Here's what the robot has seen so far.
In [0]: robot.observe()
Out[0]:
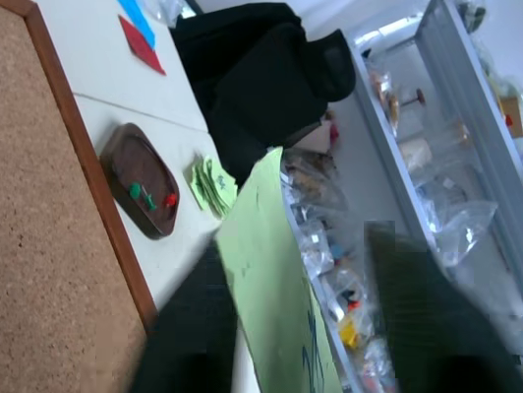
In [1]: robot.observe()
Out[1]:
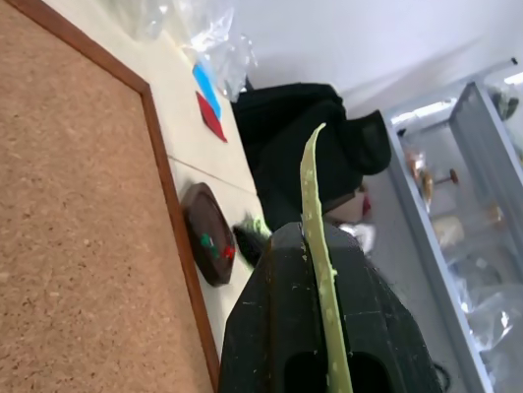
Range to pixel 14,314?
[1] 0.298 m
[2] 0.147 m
[2]
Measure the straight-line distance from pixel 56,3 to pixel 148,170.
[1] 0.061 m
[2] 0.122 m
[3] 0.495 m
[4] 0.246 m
[2]
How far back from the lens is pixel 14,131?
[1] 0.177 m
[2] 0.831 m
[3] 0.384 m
[1]
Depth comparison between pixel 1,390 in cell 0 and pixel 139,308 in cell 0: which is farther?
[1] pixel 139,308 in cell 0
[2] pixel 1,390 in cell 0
[1]
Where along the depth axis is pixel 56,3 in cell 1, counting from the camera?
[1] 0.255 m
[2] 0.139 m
[1]
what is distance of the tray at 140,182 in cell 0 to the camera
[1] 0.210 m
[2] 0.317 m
[2]
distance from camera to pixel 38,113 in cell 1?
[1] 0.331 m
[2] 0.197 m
[2]
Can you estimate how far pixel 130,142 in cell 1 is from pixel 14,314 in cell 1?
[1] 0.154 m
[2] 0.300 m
[1]
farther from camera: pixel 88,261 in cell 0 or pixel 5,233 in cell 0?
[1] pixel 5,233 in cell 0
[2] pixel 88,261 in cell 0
[2]
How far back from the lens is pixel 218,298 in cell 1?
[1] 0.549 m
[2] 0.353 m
[2]
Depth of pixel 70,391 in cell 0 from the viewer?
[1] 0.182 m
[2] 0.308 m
[1]
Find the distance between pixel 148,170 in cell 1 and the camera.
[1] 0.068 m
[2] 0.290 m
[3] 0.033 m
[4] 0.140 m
[2]
